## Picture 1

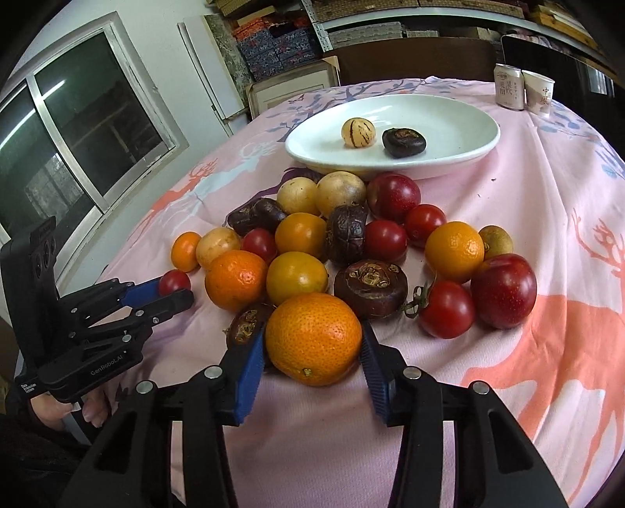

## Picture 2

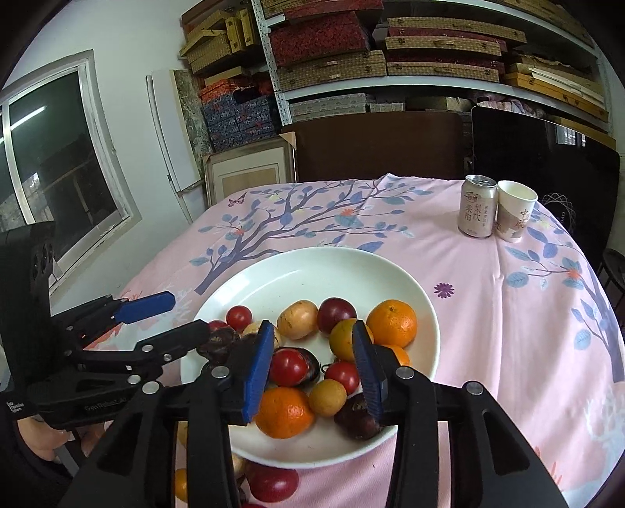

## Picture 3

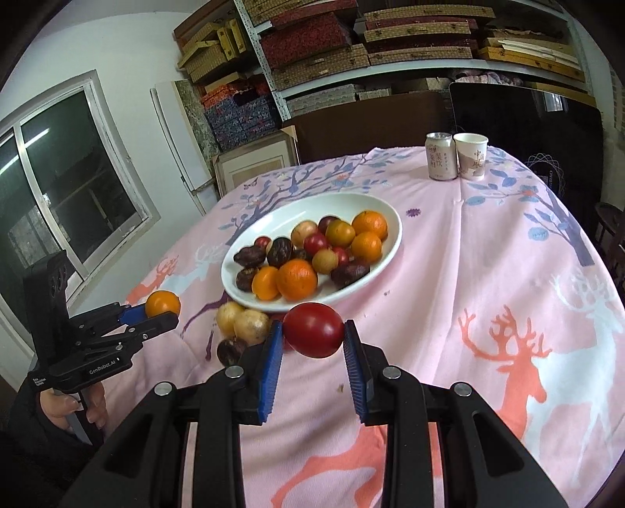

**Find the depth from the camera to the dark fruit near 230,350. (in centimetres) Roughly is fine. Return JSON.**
{"value_cm": 22}

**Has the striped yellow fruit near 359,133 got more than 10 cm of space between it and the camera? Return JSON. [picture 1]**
{"value": true}

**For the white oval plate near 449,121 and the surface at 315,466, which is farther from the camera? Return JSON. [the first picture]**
{"value": "white oval plate near 449,121"}

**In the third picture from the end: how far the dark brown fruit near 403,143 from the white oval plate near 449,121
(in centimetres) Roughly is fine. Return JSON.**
{"value_cm": 13}

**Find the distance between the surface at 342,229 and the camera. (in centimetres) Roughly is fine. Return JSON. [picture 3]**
{"value_cm": 29}

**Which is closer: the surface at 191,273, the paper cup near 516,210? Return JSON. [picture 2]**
{"value": "paper cup near 516,210"}

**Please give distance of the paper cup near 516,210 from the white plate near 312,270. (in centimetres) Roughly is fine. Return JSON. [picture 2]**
{"value_cm": 32}

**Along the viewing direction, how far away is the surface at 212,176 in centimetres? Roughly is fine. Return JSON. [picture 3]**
{"value_cm": 156}

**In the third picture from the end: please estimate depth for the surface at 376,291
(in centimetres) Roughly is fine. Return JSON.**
{"value_cm": 12}

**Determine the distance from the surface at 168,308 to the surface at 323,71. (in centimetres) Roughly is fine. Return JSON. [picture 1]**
{"value_cm": 137}

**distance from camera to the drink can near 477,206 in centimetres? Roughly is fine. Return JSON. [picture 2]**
{"value_cm": 30}

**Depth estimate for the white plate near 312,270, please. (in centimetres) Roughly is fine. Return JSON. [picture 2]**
{"value_cm": 31}

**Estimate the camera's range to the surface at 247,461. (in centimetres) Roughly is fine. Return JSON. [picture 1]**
{"value_cm": 9}

